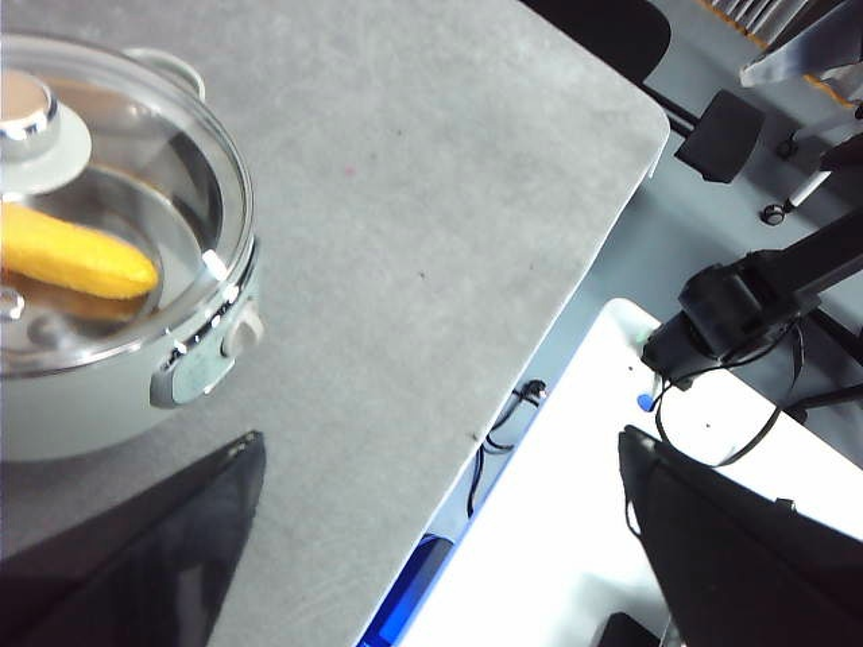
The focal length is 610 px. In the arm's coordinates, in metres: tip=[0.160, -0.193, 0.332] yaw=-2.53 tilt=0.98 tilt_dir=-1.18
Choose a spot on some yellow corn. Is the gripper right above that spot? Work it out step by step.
Yellow corn: at (58, 252)
Spot straight below the gripper: (285, 639)
Gap right in the image: about -0.162 m
Gap up in the image: about 0.175 m
Image right, in the arm's axes = (cos(yaw), sin(yaw)) = (cos(-2.53), sin(-2.53)) = (-0.819, -0.574)
Image up, in the arm's axes = (-sin(yaw), cos(yaw)) = (0.574, -0.819)
Move = gap right * image right + gap up * image up = -0.162 * (-0.819, -0.574) + 0.175 * (0.574, -0.819) = (0.233, -0.050) m
New position = tip + move = (0.160, -0.193) + (0.233, -0.050) = (0.393, -0.243) m
Distance to move = sqrt(0.233^2 + (-0.050)^2) = 0.238 m
Lined up (within 0.02 m)? 0.238 >= 0.02, so no
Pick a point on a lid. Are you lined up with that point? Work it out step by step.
Lid: at (115, 151)
Spot straight below the gripper: (285, 639)
Gap right in the image: about -0.167 m
Gap up in the image: about 0.291 m
Image right, in the arm's axes = (cos(yaw), sin(yaw)) = (cos(-2.53), sin(-2.53)) = (-0.819, -0.574)
Image up, in the arm's axes = (-sin(yaw), cos(yaw)) = (0.574, -0.819)
Move = gap right * image right + gap up * image up = -0.167 * (-0.819, -0.574) + 0.291 * (0.574, -0.819) = (0.304, -0.142) m
New position = tip + move = (0.160, -0.193) + (0.304, -0.142) = (0.464, -0.335) m
Distance to move = sqrt(0.304^2 + (-0.142)^2) = 0.336 m
Lined up (within 0.02 m)? 0.336 >= 0.02, so no
